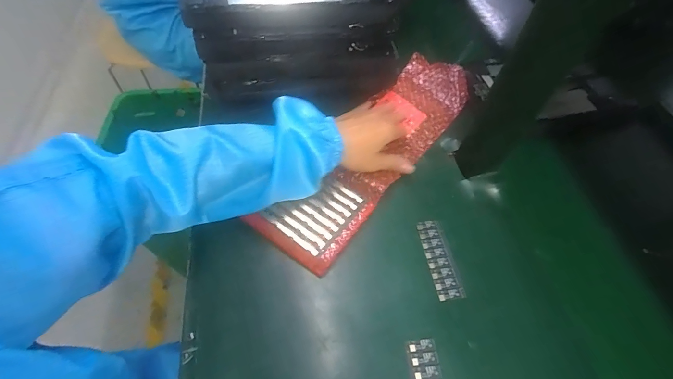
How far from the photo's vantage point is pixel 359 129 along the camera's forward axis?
1.300ft

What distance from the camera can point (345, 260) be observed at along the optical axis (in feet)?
1.23

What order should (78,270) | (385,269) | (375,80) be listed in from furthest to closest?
(375,80) → (385,269) → (78,270)

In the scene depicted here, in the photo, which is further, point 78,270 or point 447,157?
point 447,157

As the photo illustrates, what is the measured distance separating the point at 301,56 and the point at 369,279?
28.2 cm

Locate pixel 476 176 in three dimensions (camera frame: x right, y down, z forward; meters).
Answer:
(0.184, -0.017, 0.436)

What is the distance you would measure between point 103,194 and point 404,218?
0.996 ft

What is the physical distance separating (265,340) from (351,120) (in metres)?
0.26

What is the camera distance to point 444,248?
0.39 m

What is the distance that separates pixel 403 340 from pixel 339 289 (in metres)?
0.08

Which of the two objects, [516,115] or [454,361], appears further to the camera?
[516,115]

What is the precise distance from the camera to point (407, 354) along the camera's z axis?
324 mm

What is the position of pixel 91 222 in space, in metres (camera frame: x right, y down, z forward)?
(-0.176, 0.024, 0.239)

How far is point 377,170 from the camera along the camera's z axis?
16.68 inches

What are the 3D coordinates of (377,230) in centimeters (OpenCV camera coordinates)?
(4.8, 4.8, 39.5)

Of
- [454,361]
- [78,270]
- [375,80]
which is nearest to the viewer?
[78,270]

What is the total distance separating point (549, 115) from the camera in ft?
1.59

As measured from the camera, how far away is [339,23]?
40.3cm

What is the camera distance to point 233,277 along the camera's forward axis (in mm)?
357

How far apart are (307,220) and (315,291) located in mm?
78

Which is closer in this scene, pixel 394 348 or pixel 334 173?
pixel 394 348

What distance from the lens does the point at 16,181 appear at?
216 mm

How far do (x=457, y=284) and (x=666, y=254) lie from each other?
37.0cm
